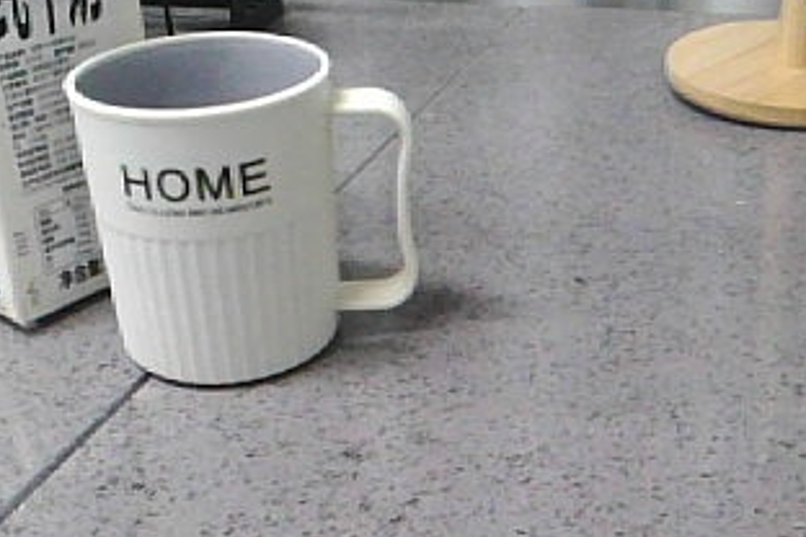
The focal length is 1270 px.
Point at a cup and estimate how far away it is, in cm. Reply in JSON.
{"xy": [202, 125], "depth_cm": 36.8}
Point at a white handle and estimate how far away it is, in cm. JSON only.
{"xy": [368, 293], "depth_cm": 44.1}
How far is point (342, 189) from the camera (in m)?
0.56
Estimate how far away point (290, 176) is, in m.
0.39
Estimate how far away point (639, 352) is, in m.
0.43
